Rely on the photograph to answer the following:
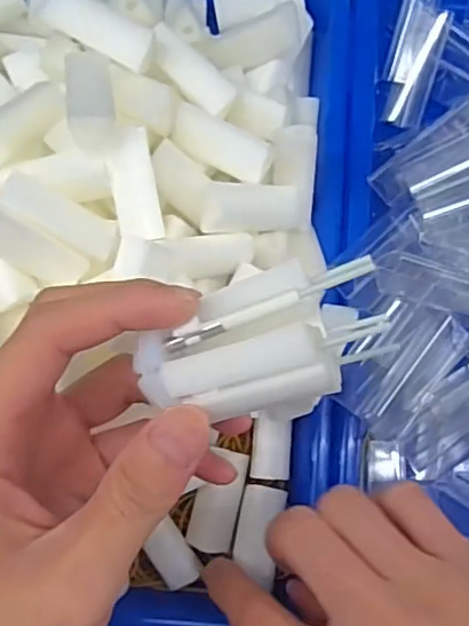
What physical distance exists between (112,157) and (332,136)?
0.375 ft

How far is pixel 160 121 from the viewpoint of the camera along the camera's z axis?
0.283 metres

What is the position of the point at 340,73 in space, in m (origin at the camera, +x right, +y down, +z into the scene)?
(0.052, -0.115, 0.331)

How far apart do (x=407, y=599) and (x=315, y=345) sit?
0.092m

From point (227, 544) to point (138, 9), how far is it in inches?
9.28

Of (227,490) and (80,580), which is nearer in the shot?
(80,580)

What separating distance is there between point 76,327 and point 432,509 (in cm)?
14.4

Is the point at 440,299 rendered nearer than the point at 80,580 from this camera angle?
No

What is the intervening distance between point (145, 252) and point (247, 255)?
0.053 m

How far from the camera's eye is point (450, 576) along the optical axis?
0.686 ft

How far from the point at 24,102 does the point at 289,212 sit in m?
0.119

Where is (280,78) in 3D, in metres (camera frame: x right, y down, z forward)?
(0.022, -0.111, 0.326)

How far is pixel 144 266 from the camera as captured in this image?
24.5 centimetres

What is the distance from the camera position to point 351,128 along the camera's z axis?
32.3 centimetres

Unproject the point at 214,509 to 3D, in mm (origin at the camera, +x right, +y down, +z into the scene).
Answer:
(-9, 90, 283)

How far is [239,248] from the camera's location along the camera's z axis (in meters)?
0.280

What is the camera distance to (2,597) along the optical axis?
173 mm

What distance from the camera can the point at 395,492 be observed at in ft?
0.761

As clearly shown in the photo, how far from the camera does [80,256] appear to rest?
25.9 cm

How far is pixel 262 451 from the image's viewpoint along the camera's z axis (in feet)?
0.943
